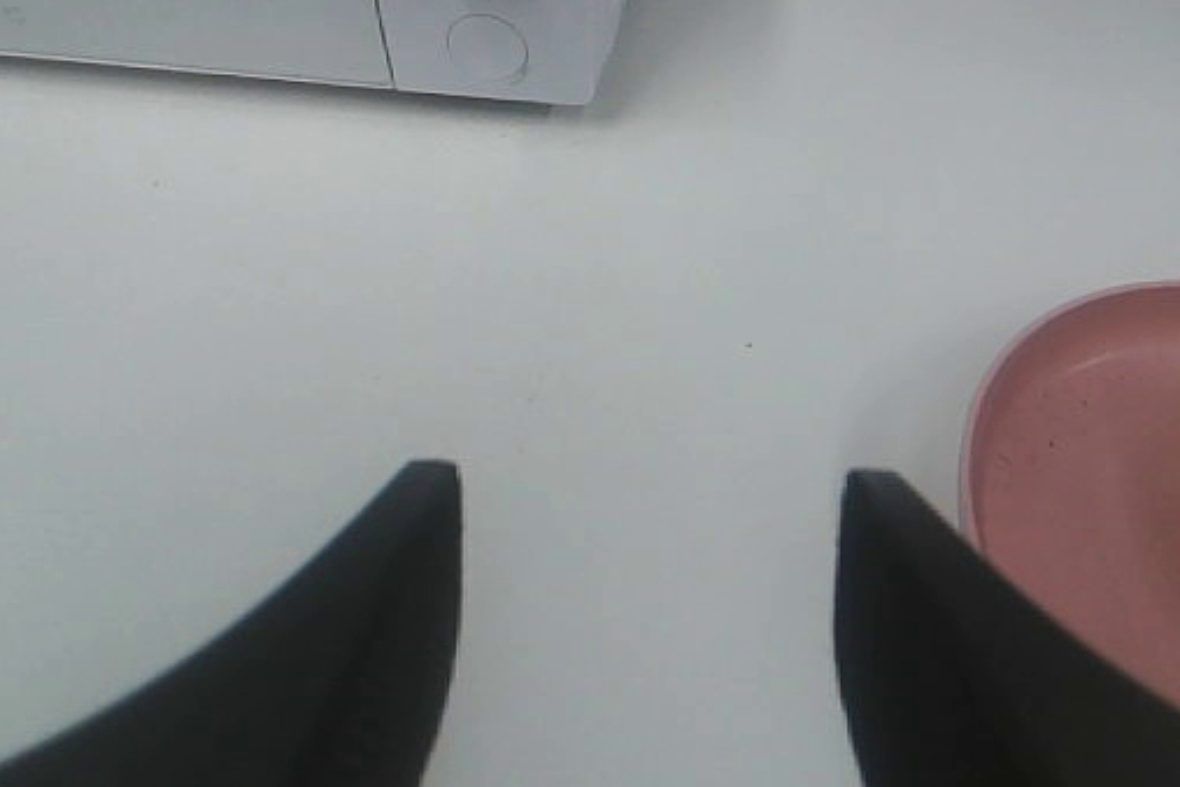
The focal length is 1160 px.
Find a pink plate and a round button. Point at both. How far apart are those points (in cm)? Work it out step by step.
Pink plate: pixel (1081, 438), depth ≈ 41.3 cm
Round button: pixel (485, 47), depth ≈ 50.0 cm
Difference in the image plane ≈ 27.1 cm
Depth difference = 50.0 − 41.3 = 8.7 cm
Distance = √(difference in the image plane² + depth difference²) = √(27.1² + 8.7²) = 28.5 cm
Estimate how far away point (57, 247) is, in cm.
48.8
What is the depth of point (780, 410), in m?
0.425
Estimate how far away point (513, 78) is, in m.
0.511
